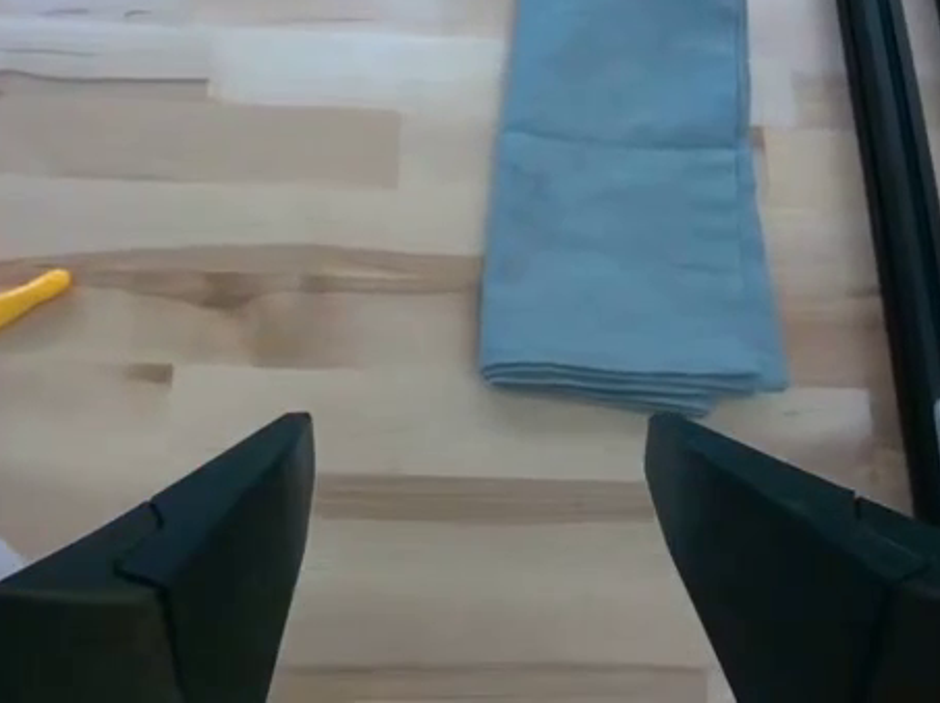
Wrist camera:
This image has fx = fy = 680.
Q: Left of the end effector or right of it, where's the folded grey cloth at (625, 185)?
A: right
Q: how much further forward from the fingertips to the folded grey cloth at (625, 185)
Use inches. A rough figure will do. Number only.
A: 9
